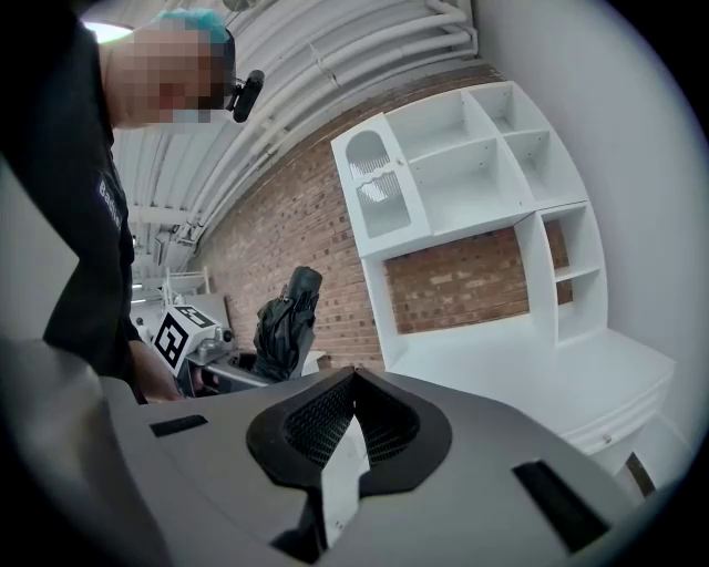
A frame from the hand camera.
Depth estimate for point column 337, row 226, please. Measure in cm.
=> 108.9 cm.
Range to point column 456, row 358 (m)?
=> 0.606 m.
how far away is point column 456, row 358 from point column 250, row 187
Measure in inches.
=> 91.9 in.
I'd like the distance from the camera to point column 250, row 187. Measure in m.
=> 1.557 m.
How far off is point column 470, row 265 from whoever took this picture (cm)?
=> 75.3 cm.
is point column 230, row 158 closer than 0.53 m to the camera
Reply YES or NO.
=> NO.
